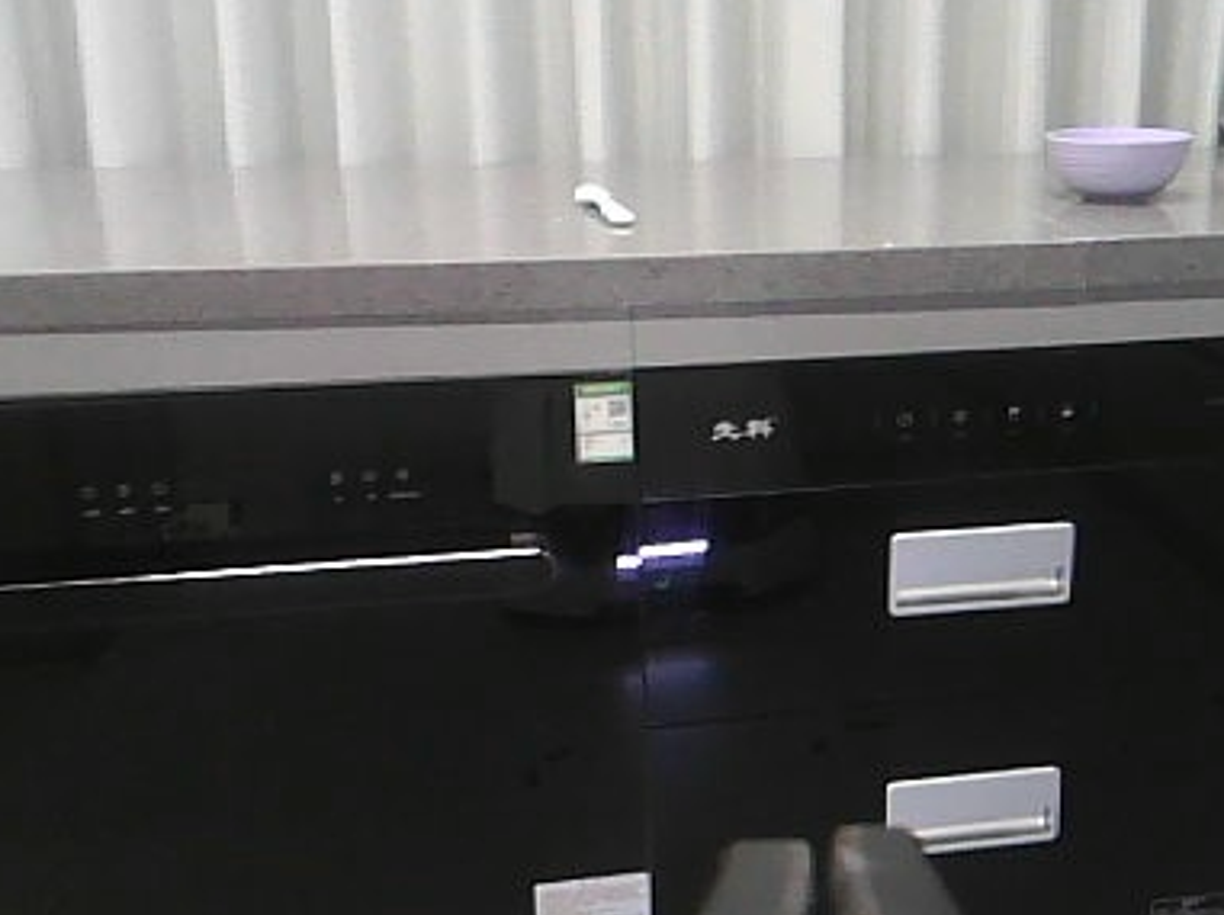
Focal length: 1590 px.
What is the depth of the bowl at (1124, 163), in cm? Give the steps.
Real span ≈ 12.3 cm
Opposite edges: (1052, 163), (1180, 163)
Apparent span = 1180 − 1052 = 128 px
Depth = focal length × real span / apparent span = 1590 × 12.3 / 128 = 152.8 cm
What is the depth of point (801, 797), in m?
1.371
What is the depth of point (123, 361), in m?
1.121
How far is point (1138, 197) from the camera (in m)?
1.427
